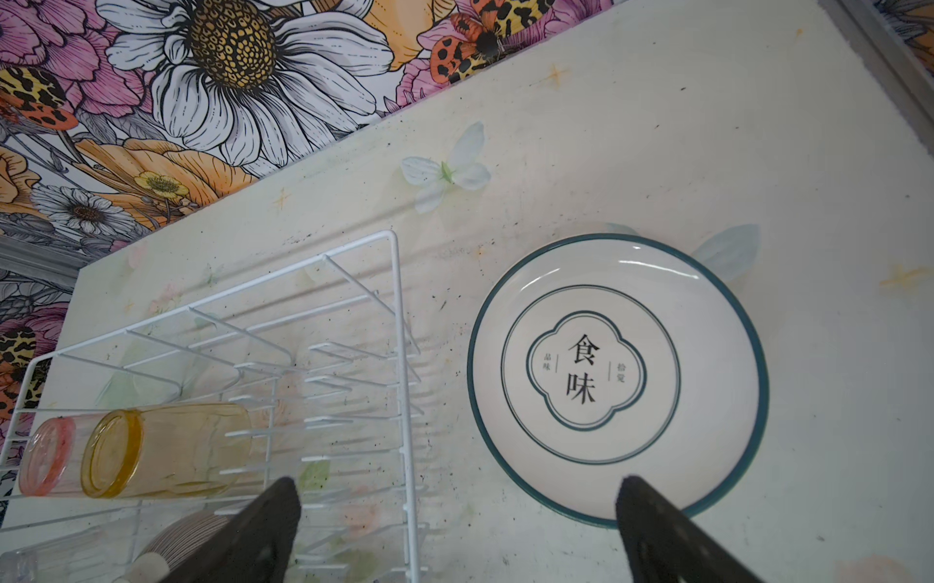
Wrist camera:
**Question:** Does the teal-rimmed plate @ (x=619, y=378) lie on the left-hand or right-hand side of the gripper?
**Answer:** Right, as far as I can tell.

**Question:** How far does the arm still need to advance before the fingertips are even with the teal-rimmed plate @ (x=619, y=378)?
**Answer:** Close to 4.8 in.

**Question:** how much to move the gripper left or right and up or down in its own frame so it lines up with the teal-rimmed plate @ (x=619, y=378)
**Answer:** Move the gripper 4.6 in to the right and 2.2 in down.

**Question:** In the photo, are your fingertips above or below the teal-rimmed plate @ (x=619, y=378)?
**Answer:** In the photo, the fingertips are below the teal-rimmed plate @ (x=619, y=378).

